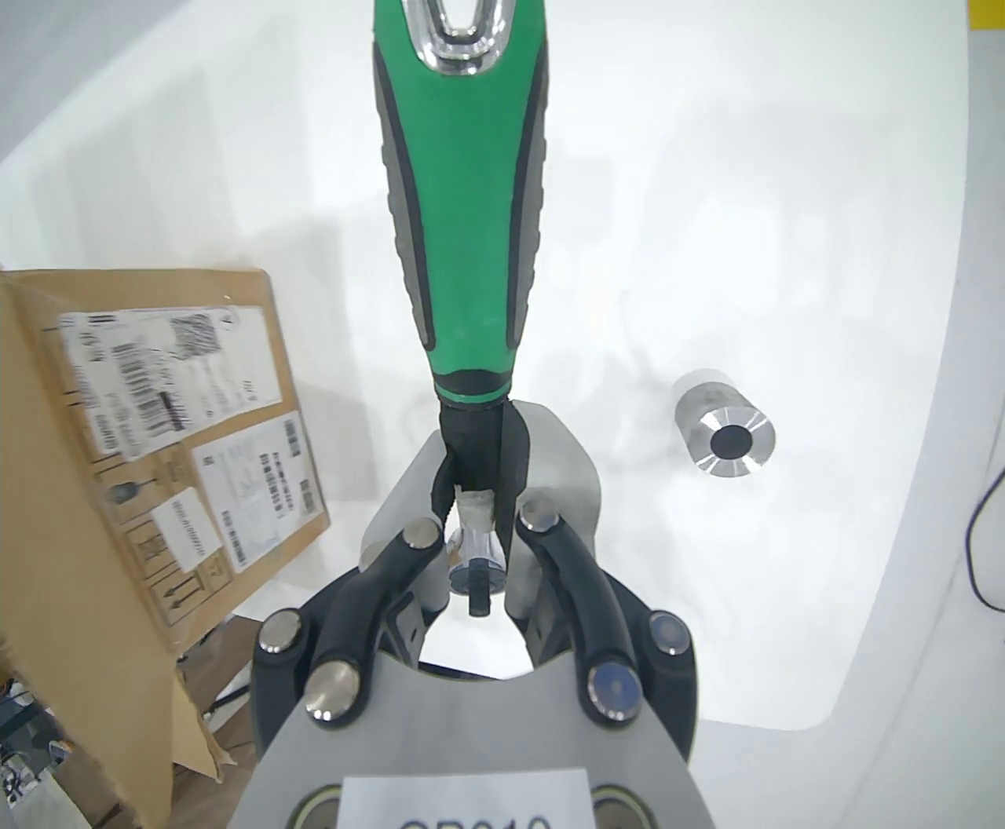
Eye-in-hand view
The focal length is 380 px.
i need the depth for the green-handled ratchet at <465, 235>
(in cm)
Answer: Approx. 6.9 centimeters.
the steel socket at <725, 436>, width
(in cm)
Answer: Approx. 3.8 centimeters.
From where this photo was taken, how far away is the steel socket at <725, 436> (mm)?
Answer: Approx. 184 millimeters.
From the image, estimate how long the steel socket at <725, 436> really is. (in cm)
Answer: Approx. 5.6 centimeters.
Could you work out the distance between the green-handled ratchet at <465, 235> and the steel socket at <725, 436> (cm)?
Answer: Approx. 17.4 centimeters.
